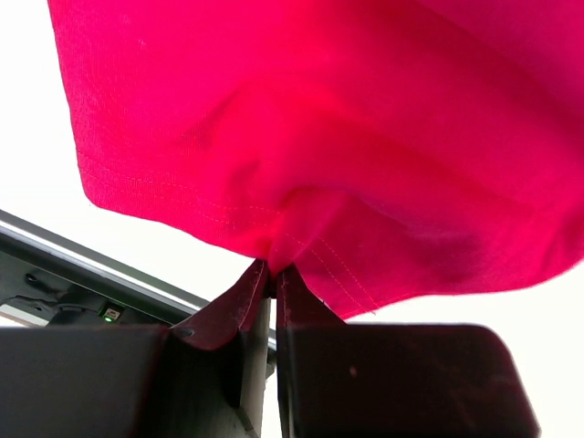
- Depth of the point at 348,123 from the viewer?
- Looks like 0.108 m.
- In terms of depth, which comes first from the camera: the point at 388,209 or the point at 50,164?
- The point at 388,209 is in front.
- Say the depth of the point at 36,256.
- The point at 36,256 sits about 0.195 m away.
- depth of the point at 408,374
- It's 0.032 m away.
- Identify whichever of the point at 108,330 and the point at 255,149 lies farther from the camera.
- The point at 255,149.
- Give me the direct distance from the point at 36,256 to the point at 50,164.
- Around 0.079 m, point to point.
